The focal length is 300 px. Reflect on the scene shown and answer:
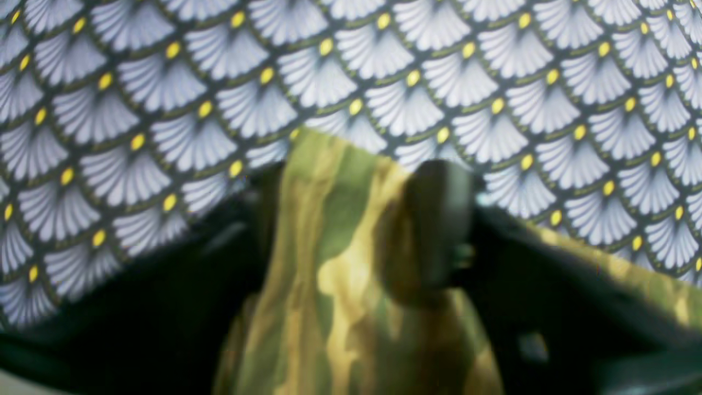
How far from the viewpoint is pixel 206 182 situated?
113 millimetres

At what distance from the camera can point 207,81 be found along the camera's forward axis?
0.116 m

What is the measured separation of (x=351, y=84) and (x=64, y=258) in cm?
12.5

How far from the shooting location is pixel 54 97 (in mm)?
110

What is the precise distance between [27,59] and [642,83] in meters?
0.256

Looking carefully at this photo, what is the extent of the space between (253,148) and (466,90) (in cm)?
9.1

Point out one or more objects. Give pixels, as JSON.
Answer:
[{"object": "T-shirt", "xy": [334, 285]}]

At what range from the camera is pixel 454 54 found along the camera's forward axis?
125 millimetres

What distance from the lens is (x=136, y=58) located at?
0.114m

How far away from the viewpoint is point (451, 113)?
12.4 centimetres

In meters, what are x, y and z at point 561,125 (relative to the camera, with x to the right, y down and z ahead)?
(0.088, -0.033, 0.128)

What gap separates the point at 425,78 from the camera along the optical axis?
12.3 centimetres

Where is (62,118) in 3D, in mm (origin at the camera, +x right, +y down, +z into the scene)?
(-110, -31, 110)

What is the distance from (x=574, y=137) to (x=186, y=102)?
16.1cm

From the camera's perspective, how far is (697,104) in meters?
0.135
